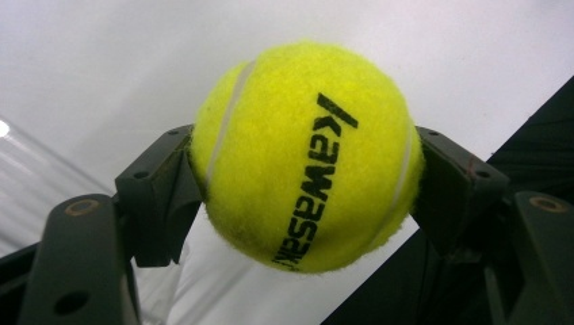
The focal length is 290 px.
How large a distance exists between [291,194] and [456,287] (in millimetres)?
298

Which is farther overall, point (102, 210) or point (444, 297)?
point (444, 297)

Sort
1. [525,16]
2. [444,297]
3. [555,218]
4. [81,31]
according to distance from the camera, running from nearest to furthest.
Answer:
1. [555,218]
2. [81,31]
3. [525,16]
4. [444,297]

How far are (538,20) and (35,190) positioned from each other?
1.113 ft

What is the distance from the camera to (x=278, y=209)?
75 mm

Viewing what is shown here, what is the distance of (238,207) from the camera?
0.078m

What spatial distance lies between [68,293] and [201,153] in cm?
4.5

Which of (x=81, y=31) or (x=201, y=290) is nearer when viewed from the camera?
(x=81, y=31)

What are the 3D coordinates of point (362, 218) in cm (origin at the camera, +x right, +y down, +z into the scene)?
(2.0, 1.5, 7.7)

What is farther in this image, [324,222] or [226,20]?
[226,20]

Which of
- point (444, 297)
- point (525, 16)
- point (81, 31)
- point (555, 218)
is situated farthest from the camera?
point (444, 297)

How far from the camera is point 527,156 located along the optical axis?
0.224 m

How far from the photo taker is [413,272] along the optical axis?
279 mm

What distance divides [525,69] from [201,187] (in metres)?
0.239

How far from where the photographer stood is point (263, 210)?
0.250 feet

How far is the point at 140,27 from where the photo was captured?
0.162 metres

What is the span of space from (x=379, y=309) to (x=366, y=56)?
230 mm

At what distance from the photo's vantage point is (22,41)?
15.5 cm

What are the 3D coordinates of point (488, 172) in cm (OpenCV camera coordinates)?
(5.4, 0.3, 7.7)

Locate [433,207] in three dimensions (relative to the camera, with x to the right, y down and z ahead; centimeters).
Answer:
(4.6, 1.4, 9.0)

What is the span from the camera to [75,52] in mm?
159

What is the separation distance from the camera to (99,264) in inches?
2.11

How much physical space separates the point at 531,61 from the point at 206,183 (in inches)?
9.51
